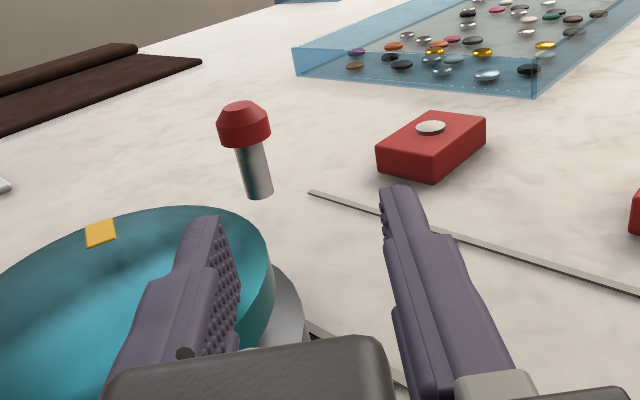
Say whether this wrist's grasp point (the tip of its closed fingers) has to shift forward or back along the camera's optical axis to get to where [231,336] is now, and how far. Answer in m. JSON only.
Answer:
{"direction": "back", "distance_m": 0.020}

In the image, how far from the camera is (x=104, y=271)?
0.797ft

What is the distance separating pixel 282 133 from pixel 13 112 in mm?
537

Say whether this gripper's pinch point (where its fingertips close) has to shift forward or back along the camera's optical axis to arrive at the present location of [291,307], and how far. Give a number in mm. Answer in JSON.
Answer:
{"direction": "forward", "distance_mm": 98}

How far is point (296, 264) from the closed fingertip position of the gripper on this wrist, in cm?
19.7

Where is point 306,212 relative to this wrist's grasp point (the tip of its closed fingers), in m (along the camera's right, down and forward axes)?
(-0.007, -0.002, 0.254)

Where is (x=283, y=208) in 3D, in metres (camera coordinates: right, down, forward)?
(-0.031, 0.007, 0.424)

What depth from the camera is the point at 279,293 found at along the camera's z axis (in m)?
0.262

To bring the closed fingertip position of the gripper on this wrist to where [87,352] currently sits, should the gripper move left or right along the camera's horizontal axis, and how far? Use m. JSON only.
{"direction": "left", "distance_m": 0.086}

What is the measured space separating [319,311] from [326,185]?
0.534 ft

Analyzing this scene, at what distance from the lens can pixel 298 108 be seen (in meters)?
0.644

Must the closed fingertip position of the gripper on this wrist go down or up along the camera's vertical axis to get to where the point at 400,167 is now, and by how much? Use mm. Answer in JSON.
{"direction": "up", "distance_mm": 40}

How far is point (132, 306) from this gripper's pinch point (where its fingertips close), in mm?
101

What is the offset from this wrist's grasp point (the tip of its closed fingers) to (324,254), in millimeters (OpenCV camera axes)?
(7, 26, 199)

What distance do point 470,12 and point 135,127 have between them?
61.6 cm

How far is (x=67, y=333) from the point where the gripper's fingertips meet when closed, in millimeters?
119

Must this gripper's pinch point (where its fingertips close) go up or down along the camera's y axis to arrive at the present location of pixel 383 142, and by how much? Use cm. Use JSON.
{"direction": "up", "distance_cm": 6.2}

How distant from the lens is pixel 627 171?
38.4 cm

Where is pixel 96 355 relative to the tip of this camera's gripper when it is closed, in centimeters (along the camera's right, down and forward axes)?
(-8.1, 4.7, 3.5)

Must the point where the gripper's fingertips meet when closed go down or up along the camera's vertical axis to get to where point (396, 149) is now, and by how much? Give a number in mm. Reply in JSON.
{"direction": "up", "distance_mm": 54}
